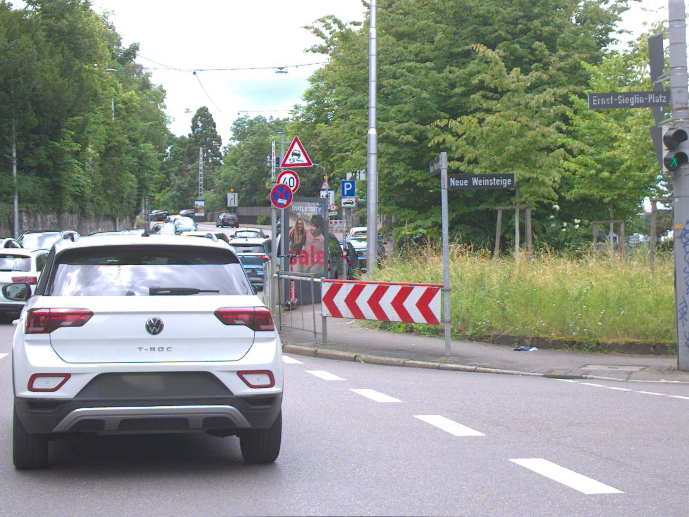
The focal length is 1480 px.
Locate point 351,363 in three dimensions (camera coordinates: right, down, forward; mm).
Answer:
(90, 1421, 20107)

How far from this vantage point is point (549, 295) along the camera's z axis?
22258 millimetres

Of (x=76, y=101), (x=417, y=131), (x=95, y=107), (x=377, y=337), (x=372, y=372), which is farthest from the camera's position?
(x=95, y=107)

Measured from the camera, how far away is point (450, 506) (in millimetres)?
8520

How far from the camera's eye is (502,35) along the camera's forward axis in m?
37.6

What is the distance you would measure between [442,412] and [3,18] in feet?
170

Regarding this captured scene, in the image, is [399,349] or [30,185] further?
[30,185]

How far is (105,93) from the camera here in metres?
72.5

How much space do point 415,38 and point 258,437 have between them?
1306 inches

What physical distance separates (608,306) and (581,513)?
1369cm

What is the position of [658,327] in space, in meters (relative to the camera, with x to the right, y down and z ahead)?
(4.50, 0.98, 21.14)

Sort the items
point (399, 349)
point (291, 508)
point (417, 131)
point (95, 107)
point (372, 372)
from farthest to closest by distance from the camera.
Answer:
1. point (95, 107)
2. point (417, 131)
3. point (399, 349)
4. point (372, 372)
5. point (291, 508)

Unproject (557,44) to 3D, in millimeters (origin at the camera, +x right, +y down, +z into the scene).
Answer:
(5238, -5218, 36269)

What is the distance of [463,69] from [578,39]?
10.4 feet

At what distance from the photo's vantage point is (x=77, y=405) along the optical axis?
8651 mm

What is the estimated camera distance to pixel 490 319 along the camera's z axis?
22.2m

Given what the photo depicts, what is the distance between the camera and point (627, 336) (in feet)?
69.4

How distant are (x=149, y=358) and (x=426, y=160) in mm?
30650

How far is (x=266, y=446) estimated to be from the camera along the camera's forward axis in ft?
31.5

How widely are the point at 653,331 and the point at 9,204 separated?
42.1 m

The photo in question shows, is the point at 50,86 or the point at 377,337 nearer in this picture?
the point at 377,337

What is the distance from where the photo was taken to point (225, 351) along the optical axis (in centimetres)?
886
